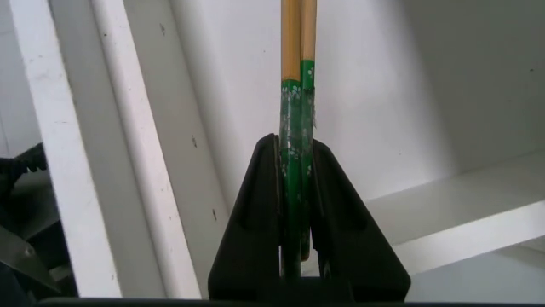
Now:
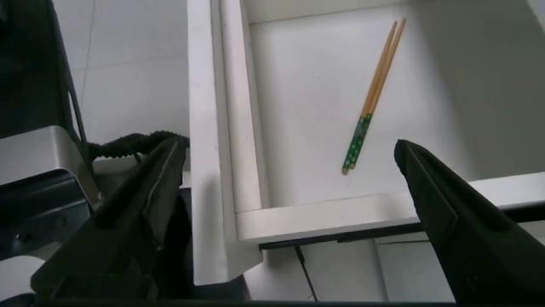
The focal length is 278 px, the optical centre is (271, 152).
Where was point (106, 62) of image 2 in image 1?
[5, 31]
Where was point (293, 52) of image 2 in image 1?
[227, 25]
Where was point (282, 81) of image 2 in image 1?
[220, 67]
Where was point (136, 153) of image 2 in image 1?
hidden
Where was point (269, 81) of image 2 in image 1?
[204, 69]
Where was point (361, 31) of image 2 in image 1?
out of view
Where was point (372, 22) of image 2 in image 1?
out of view
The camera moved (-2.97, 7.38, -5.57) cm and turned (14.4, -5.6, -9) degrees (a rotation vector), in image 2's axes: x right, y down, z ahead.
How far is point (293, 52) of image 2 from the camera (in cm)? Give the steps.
Match in image 1: (227, 25)
Lens distortion: small
With the camera's turn undone = (227, 25) rotated by (-14.4, 5.6, 9) degrees = (270, 100)
Disparity in y = 100 - 52 = 48 px
Pixels from centre = 100 - 152 = -52 px
Depth = (focal length * move down - pixels from centre * move ahead) / disparity = (278 * 7.38 - (-52) * (-5.57)) / 48 = (2051.64 - 289.64) / 48 = 1762 / 48 = 36.7 cm
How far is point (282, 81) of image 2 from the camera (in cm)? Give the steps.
Match in image 1: (220, 67)
Lens distortion: small
With the camera's turn undone = (220, 67) rotated by (-14.4, 5.6, 9) degrees = (257, 135)
Disparity in y = 135 - 81 = 54 px
Pixels from centre = 135 - 152 = -17 px
Depth = (focal length * move down - pixels from centre * move ahead) / disparity = (278 * 7.38 - (-17) * (-5.57)) / 54 = (2051.64 - 94.69) / 54 = 1956.95 / 54 = 36.2 cm
